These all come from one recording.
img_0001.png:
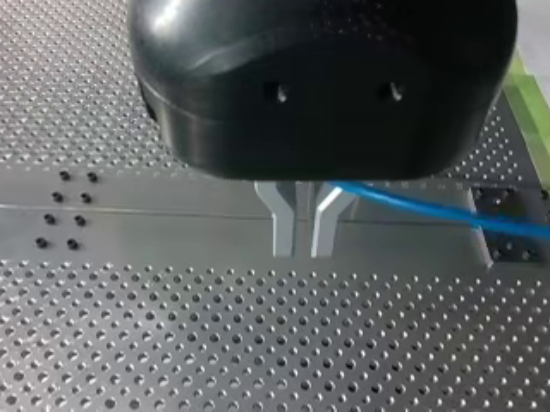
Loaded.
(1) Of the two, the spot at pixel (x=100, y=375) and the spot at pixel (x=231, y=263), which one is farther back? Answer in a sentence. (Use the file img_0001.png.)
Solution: Looking at the spot at pixel (x=100, y=375) and the spot at pixel (x=231, y=263), the one further back is the spot at pixel (x=231, y=263).
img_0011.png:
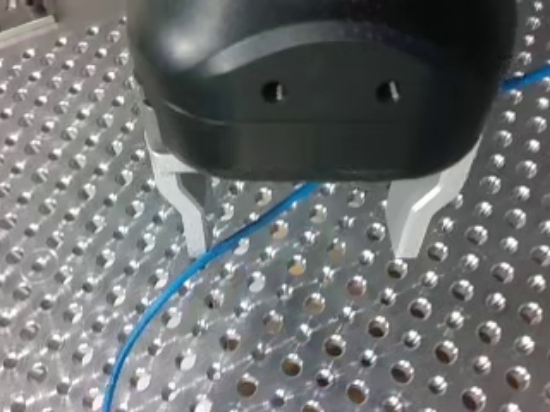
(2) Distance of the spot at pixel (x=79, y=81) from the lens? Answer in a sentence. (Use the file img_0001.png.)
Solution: The image puts the spot at pixel (x=79, y=81) at a depth of 67.5 cm.
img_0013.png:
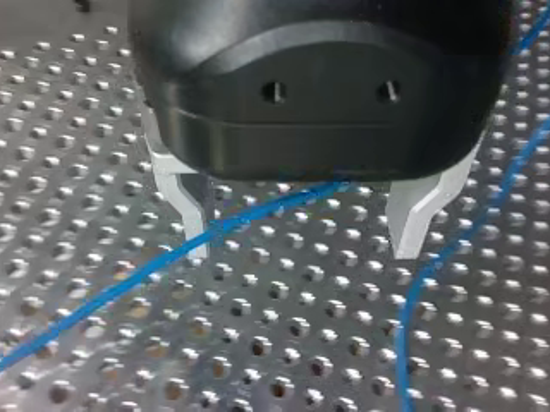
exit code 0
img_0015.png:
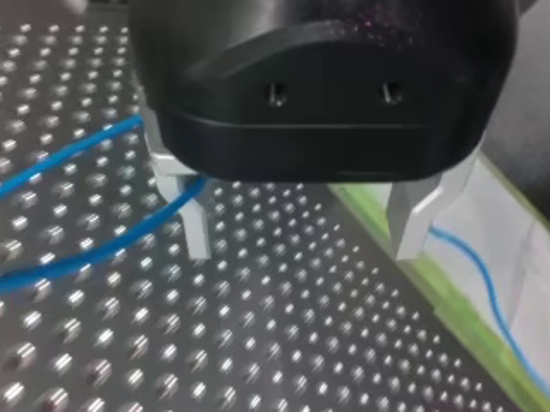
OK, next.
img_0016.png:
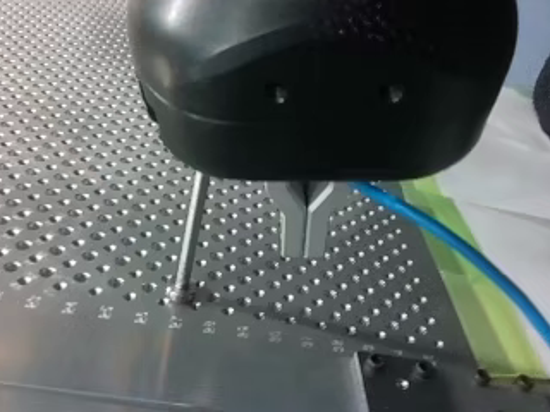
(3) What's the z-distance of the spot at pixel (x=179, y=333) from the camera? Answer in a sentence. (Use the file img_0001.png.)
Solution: The distance between the lens and the spot at pixel (x=179, y=333) is 46.2 cm.
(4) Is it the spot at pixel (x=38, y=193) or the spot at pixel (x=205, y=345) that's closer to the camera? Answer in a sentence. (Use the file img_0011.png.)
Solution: Weighing the spot at pixel (x=38, y=193) against the spot at pixel (x=205, y=345) for camera distance, the nearer is the spot at pixel (x=205, y=345).
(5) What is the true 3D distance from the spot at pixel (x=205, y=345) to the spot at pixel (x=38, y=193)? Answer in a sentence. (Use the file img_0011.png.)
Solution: The direct distance between the spot at pixel (x=205, y=345) and the spot at pixel (x=38, y=193) works out to 12.1 cm.
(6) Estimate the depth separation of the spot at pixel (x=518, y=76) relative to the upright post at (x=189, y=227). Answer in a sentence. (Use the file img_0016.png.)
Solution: The distance from the camera to the spot at pixel (x=518, y=76) exceeds that to the upright post at (x=189, y=227) by 67.8 cm.
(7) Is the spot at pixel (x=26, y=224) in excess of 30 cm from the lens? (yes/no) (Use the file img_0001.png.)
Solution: yes
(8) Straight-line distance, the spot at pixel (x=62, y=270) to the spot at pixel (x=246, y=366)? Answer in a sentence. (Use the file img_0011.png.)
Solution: Between the spot at pixel (x=62, y=270) and the spot at pixel (x=246, y=366), the distance is 9.9 cm.
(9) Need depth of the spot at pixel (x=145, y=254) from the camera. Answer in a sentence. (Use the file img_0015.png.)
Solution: The spot at pixel (x=145, y=254) appears at a camera distance of 24.7 cm.
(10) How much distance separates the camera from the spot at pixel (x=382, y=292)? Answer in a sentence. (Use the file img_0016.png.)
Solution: From the lens, the spot at pixel (x=382, y=292) is about 37.1 cm away.
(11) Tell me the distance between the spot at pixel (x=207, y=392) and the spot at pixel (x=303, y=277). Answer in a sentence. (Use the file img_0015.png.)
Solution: From the spot at pixel (x=207, y=392) to the spot at pixel (x=303, y=277) it is 11.2 cm.
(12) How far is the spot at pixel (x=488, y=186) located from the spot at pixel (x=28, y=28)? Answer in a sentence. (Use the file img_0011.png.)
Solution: The 3D distance between the spot at pixel (x=488, y=186) and the spot at pixel (x=28, y=28) comes to 28.0 cm.
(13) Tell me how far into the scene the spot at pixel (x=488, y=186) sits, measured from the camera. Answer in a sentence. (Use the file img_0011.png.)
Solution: The camera is separated from the spot at pixel (x=488, y=186) by 25.2 cm.
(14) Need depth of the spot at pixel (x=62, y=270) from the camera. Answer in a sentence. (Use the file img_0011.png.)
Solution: The spot at pixel (x=62, y=270) is at a depth of 24.3 cm.
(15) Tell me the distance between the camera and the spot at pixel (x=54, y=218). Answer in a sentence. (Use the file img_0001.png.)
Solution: Measured from the camera, the spot at pixel (x=54, y=218) is 53.3 cm away.
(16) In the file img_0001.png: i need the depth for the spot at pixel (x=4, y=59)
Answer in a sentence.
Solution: Along the camera's viewing axis, the spot at pixel (x=4, y=59) is 69.6 cm out.
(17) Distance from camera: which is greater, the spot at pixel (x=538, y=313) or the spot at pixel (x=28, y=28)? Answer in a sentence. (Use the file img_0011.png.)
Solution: Between the spot at pixel (x=538, y=313) and the spot at pixel (x=28, y=28), the more distant from the lens is the spot at pixel (x=28, y=28).
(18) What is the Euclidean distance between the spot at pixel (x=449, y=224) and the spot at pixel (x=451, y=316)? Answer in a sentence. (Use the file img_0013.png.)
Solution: distance from the spot at pixel (x=449, y=224) to the spot at pixel (x=451, y=316) is roughly 5.3 cm
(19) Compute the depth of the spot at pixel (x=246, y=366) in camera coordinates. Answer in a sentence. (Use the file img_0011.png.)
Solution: The image puts the spot at pixel (x=246, y=366) at a depth of 21.7 cm.
